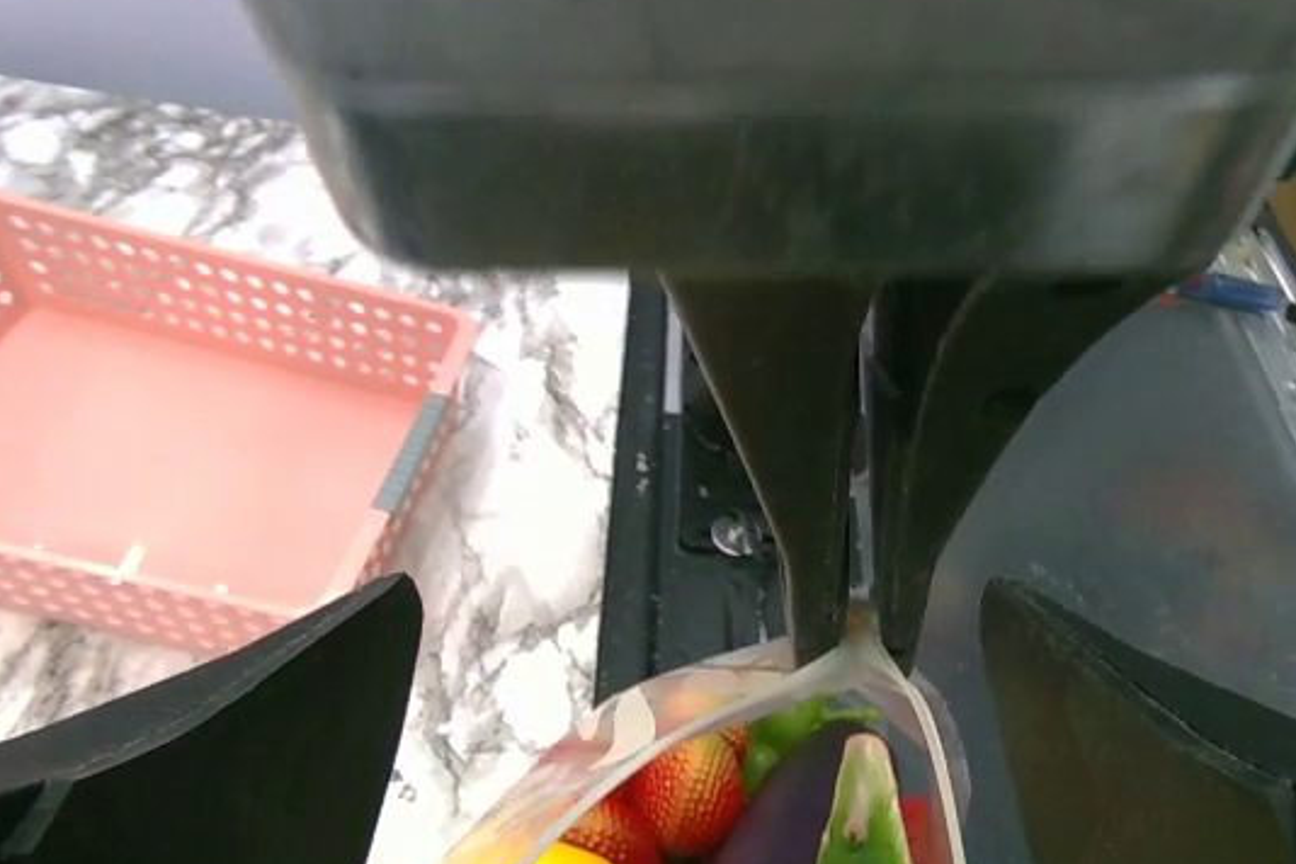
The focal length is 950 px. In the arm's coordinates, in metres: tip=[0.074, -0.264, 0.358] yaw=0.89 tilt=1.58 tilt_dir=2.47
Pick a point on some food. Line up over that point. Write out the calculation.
Food: at (688, 794)
Going straight down, the gripper lands at: (697, 600)
Error right in the picture ≈ 0.016 m
Error up in the picture ≈ 0.023 m (measured in the arm's xy plane; from this camera angle, the point appears below the landing spot)
Picture right, in the arm's axes = (cos(yaw), sin(yaw)) = (cos(0.89), sin(0.89)) = (0.629, 0.777)
Picture up, in the arm's axes = (-sin(yaw), cos(yaw)) = (-0.777, 0.629)
Move = error right * picture right + error up * picture up = 0.016 * (0.629, 0.777) + 0.023 * (-0.777, 0.629) = (-0.008, 0.027) m
Goal = tip + move = (0.074, -0.264) + (-0.008, 0.027) = (0.066, -0.237) m
Length of the move = sqrt((-0.008)^2 + 0.027^2) = 0.028 m
Lined up already (within 0.02 m)? 0.028 >= 0.02, so no
